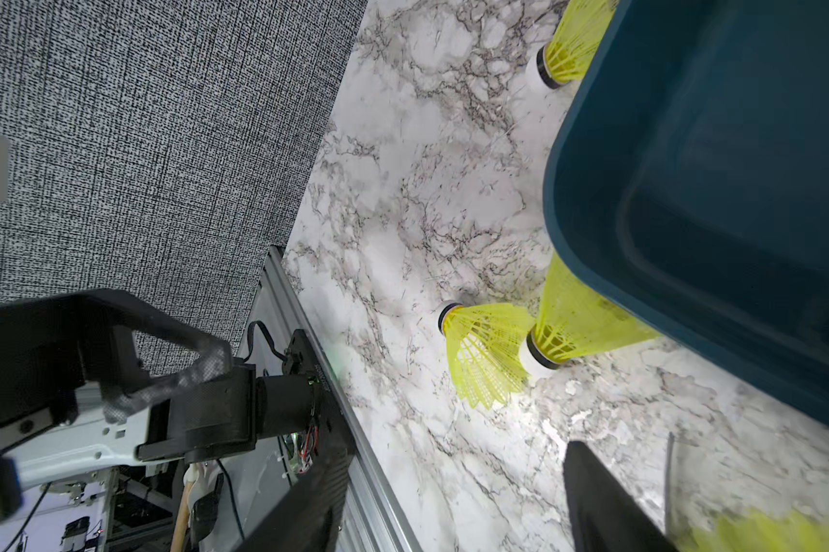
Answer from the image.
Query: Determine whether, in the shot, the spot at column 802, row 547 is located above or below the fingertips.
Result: below
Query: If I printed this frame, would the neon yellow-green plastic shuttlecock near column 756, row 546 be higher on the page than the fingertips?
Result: nope
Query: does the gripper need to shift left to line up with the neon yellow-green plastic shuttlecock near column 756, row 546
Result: nope
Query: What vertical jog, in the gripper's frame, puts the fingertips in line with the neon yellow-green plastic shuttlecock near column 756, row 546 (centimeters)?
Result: 6.4cm down
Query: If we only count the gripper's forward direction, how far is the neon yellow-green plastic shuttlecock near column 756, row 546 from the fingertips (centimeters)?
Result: 1.3cm
